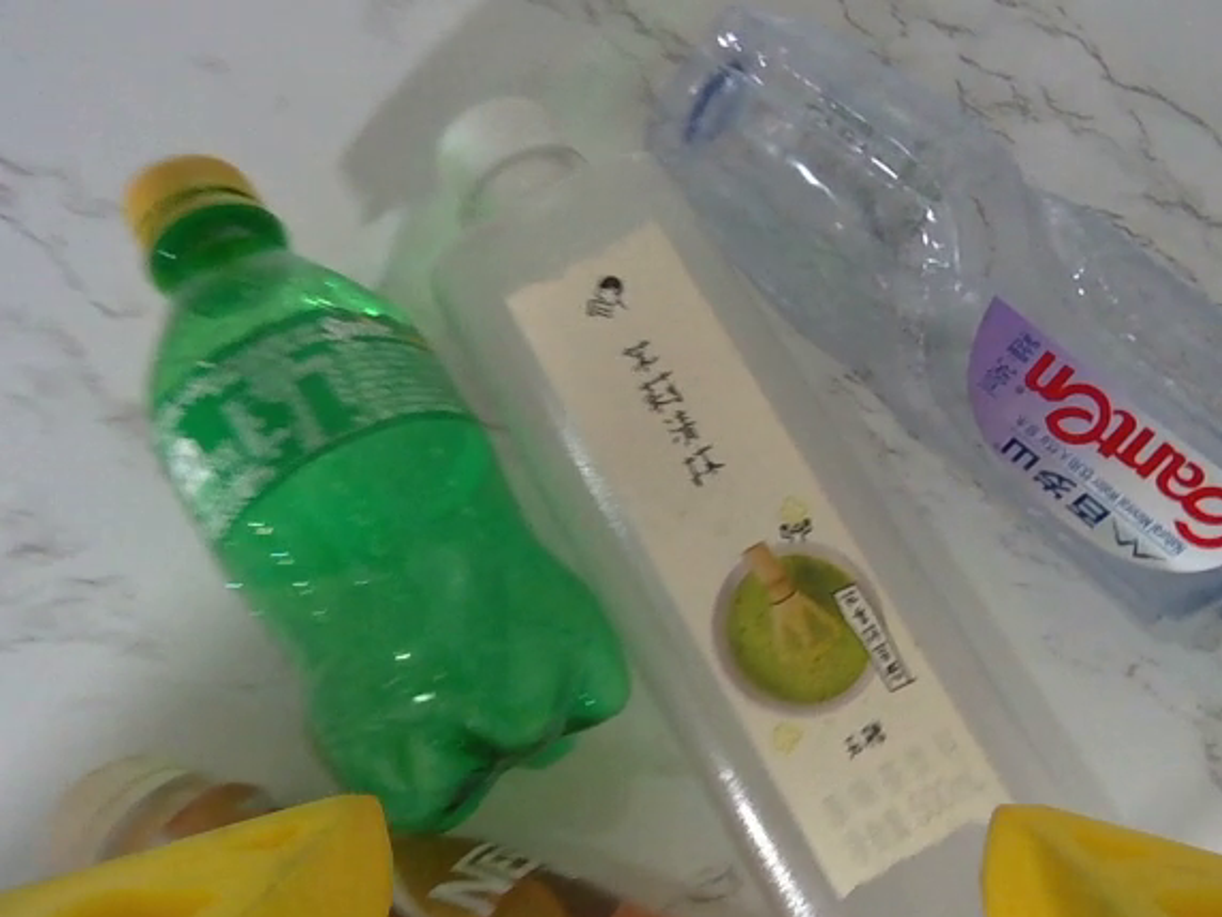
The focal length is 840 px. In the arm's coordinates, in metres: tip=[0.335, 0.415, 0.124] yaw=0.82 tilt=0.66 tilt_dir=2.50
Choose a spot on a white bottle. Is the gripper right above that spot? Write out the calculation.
White bottle: at (800, 646)
Where the gripper would land: (715, 795)
Offset right in the picture ≈ 0.015 m
Offset up in the picture ≈ 0.025 m
Picture right, in the arm's axes = (cos(yaw), sin(yaw)) = (cos(0.82), sin(0.82)) = (0.682, 0.731)
Picture up, in the arm's axes = (-sin(yaw), cos(yaw)) = (-0.731, 0.682)
Move = offset right × picture right + offset up × picture up = 0.015 × (0.682, 0.731) + 0.025 × (-0.731, 0.682) = (-0.008, 0.028) m
Target = tip + move = (0.335, 0.415) + (-0.008, 0.028) = (0.327, 0.443) m
Distance to move = √((-0.008)² + 0.028²) = 0.029 m
Lined up (within 0.02 m)? 0.029 ≥ 0.02, so no
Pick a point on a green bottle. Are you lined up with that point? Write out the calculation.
Green bottle: at (330, 464)
Where the gripper would land: (715, 795)
Offset right in the picture ≈ -0.070 m
Offset up in the picture ≈ 0.058 m
Picture right, in the arm's axes = (cos(yaw), sin(yaw)) = (cos(0.82), sin(0.82)) = (0.682, 0.731)
Picture up, in the arm's axes = (-sin(yaw), cos(yaw)) = (-0.731, 0.682)
Move = offset right × picture right + offset up × picture up = -0.070 × (0.682, 0.731) + 0.058 × (-0.731, 0.682) = (-0.090, -0.012) m
Target = tip + move = (0.335, 0.415) + (-0.090, -0.012) = (0.245, 0.403) m
Distance to move = √((-0.090)² + (-0.012)²) = 0.091 m
Lined up (within 0.02 m)? 0.091 ≥ 0.02, so no
